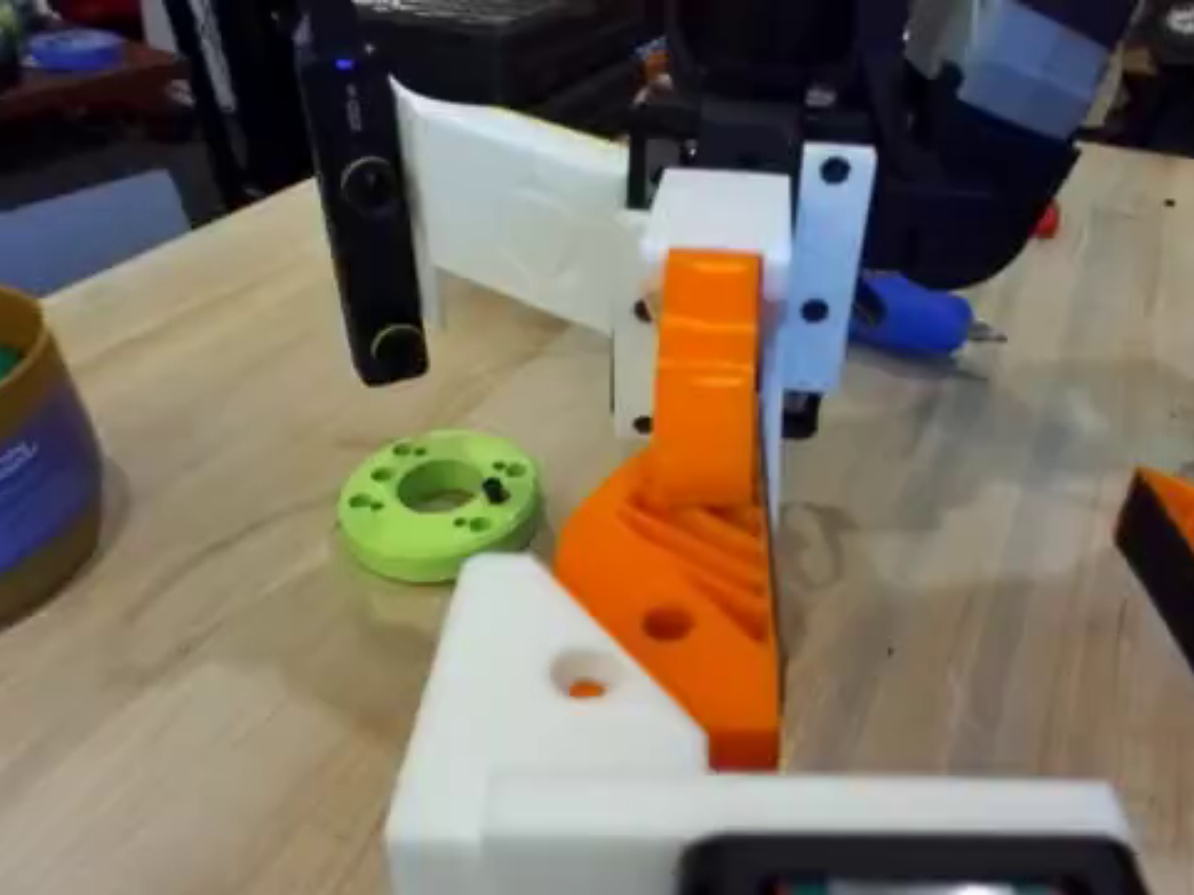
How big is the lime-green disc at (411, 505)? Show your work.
True size ≈ 8.7 cm
Edge pixels: (339, 505), (538, 505)
Size in pixels = 538 − 339 = 199 px
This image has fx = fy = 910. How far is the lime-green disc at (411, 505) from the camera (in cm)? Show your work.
Depth = focal length × true size ÷ size in pixels = 910 × 8.7 ÷ 199 = 39.8 cm
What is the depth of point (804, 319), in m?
0.251
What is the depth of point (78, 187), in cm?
136.9
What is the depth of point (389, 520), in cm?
39.0
